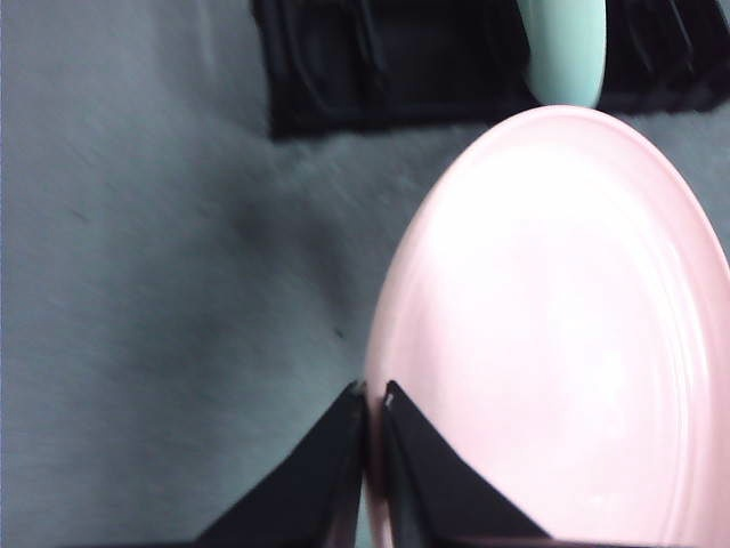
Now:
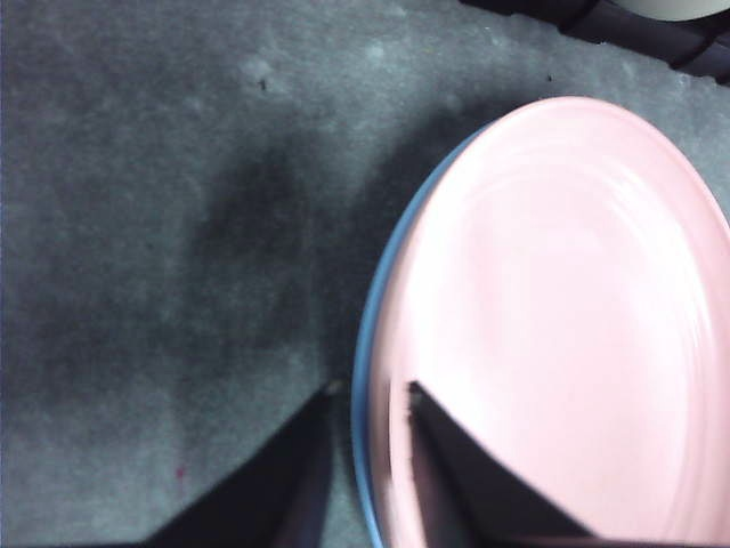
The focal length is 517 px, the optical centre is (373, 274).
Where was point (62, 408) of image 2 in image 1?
[360, 311]
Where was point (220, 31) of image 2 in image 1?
[387, 170]
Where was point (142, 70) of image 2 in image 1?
[363, 192]
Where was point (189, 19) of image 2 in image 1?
[375, 169]
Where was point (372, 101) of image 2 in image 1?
hidden
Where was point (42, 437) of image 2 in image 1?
[356, 321]
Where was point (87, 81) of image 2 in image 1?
[348, 200]
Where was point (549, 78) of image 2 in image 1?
hidden
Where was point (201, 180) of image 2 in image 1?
[390, 226]
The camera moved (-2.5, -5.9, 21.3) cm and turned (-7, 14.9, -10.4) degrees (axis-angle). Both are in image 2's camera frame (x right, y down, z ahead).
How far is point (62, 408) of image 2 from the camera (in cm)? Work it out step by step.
Same point in image 1: (360, 311)
Lens distortion: small
Corrected for the turn = (360, 311) rotated by (7, -14.9, 10.4) degrees = (221, 232)
Parallax in y = 232 - 408 = -176 px
Pixels from centre = 232 - 274 = -42 px
Depth = (focal length · move down - pixels from centre · move ahead) / parallax = (517 · (-5.9) - (-42) · 21.3) / (-176) = (-3050.3 - (-894.6)) / (-176) = -2155.7 / (-176) = 12.2 cm
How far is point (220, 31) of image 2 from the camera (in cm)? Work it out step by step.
Same point in image 1: (387, 170)
Lens distortion: small
Corrected for the turn = (387, 170) rotated by (7, -14.9, 10.4) degrees = (275, 91)
Parallax in y = 91 - 31 = 60 px
Pixels from centre = 91 - 274 = -183 px
Depth = (focal length · move down - pixels from centre · move ahead) / parallax = (517 · (-5.9) - (-183) · 21.3) / 60 = (-3050.3 - (-3897.9)) / 60 = 847.6 / 60 = 14.1 cm
